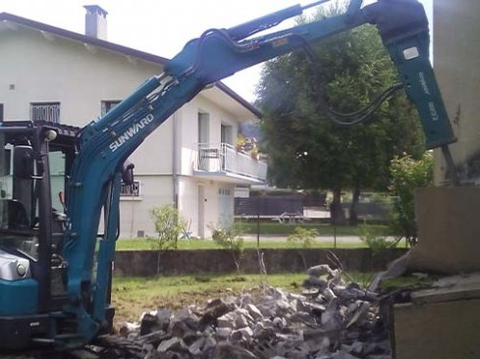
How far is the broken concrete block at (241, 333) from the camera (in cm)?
744.7
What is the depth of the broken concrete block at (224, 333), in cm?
757.0
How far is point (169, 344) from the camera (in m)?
7.086
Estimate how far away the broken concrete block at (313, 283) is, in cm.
988.3
